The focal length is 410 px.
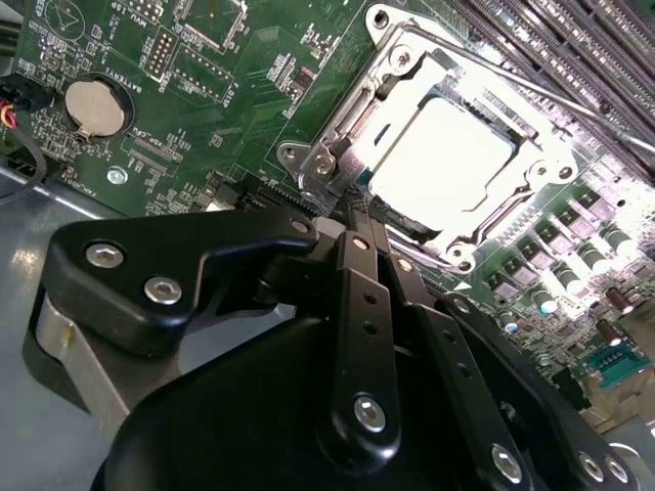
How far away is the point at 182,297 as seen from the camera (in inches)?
2.87

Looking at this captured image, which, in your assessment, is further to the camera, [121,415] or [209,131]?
[209,131]

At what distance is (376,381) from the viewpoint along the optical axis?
7.0 cm

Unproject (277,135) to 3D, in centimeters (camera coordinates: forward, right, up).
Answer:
(15.2, -1.8, 4.0)

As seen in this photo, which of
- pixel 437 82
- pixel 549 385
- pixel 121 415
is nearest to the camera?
pixel 121 415

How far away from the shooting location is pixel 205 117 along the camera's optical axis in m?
0.149

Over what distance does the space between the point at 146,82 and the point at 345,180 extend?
79 millimetres

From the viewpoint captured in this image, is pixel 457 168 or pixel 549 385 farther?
pixel 457 168

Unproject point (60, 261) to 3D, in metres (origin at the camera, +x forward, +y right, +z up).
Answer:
(0.068, -0.045, -0.003)

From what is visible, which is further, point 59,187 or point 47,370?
point 59,187

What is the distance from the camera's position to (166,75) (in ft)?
0.461

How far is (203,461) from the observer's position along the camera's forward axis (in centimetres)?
5.3

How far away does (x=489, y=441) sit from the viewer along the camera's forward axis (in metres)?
0.067

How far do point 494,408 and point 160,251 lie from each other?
0.072m

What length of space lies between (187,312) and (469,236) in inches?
5.18

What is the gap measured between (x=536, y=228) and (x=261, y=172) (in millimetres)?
119

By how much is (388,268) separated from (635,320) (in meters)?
0.159

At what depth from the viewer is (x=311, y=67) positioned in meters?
0.139

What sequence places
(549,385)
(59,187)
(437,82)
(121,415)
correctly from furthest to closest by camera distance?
(59,187) > (437,82) > (549,385) > (121,415)

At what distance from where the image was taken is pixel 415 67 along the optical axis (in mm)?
133

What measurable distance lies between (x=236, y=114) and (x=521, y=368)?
0.401 feet

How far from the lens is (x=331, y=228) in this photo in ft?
0.434

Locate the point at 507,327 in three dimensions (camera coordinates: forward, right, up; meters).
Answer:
(0.196, 0.088, -0.041)
